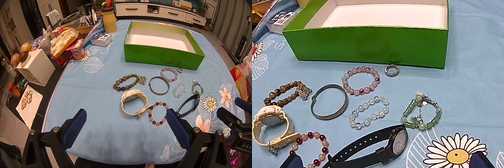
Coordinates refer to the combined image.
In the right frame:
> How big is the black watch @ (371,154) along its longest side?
0.104 meters.
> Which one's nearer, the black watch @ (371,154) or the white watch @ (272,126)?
It's the black watch.
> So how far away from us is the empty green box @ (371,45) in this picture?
Maybe 0.292 meters.
